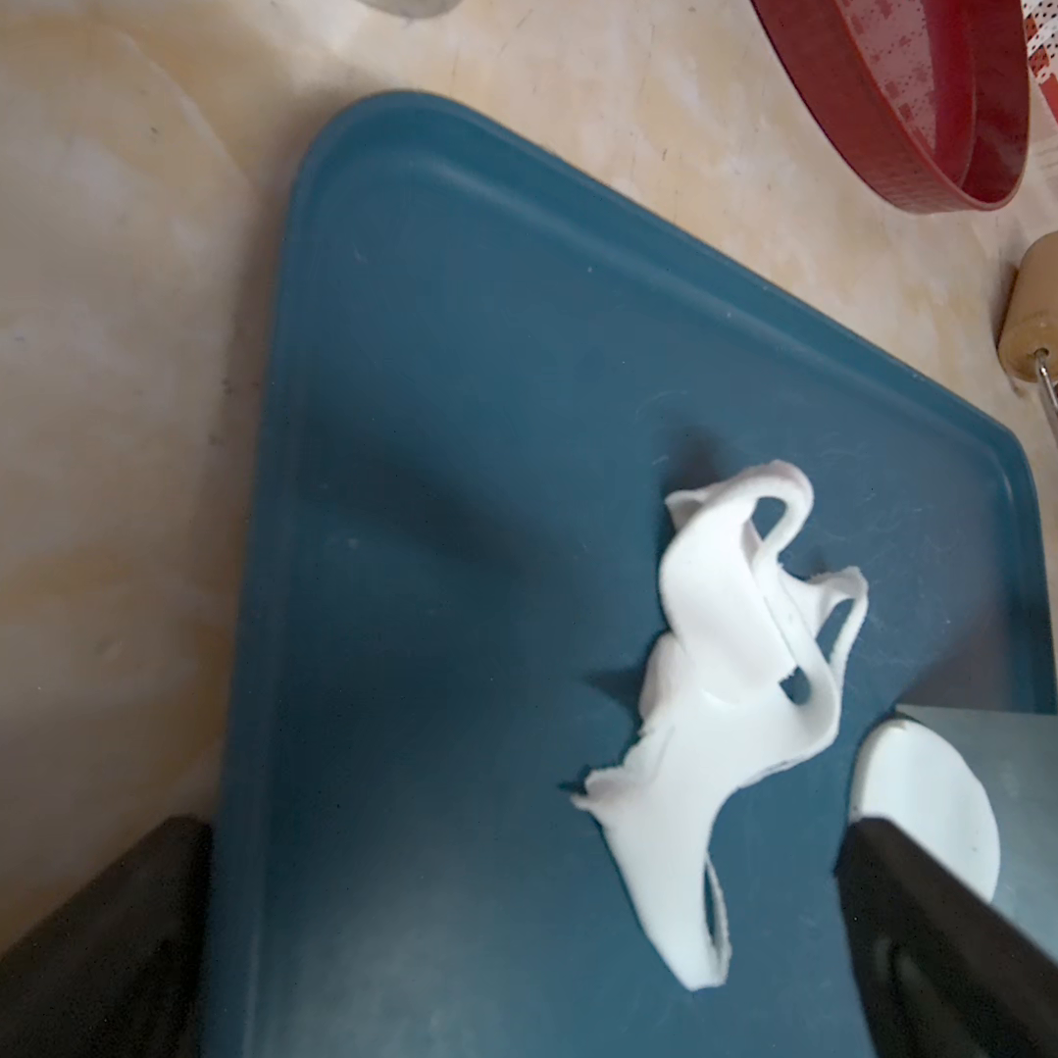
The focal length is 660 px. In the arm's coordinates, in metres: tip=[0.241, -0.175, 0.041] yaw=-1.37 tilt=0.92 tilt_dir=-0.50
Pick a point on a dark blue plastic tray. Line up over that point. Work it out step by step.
Dark blue plastic tray: at (532, 363)
Where the gripper would land: (424, 817)
Error right in the image ≈ 0.023 m
Error up in the image ≈ 0.082 m
Image right, in the arm's axes = (cos(yaw), sin(yaw)) = (cos(-1.37), sin(-1.37)) = (0.199, -0.980)
Image up, in the arm's axes = (-sin(yaw), cos(yaw)) = (0.980, 0.199)
Move = error right × image right + error up × image up = 0.023 × (0.199, -0.980) + 0.082 × (0.980, 0.199) = (0.085, -0.006) m
New position = tip + move = (0.241, -0.175) + (0.085, -0.006) = (0.326, -0.181) m
Length of the move = √(0.085² + (-0.006)²) = 0.085 m
Already lined up (within 0.02 m)? 0.085 ≥ 0.02, so no
